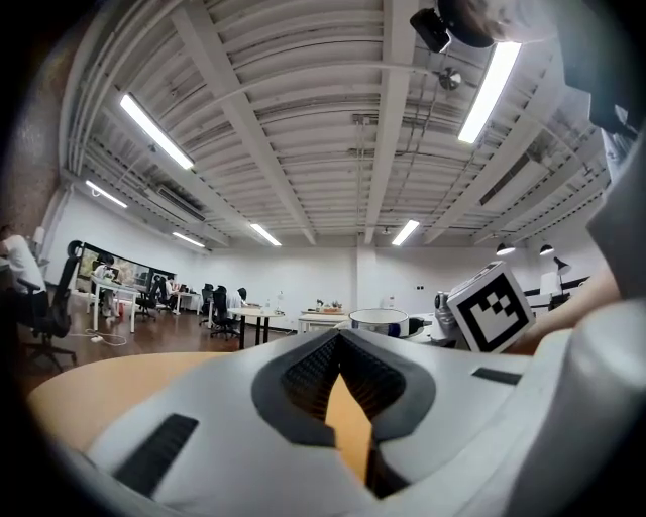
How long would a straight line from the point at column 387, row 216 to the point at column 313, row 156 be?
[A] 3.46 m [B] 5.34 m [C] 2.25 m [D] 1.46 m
[C]
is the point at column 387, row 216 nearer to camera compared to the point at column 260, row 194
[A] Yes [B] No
[B]
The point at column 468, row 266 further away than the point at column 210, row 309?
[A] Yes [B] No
[A]
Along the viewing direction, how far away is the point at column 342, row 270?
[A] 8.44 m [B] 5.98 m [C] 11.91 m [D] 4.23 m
[D]
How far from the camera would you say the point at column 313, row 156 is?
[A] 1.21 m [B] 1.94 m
[B]
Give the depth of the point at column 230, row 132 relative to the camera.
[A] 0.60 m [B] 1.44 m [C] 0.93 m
[B]
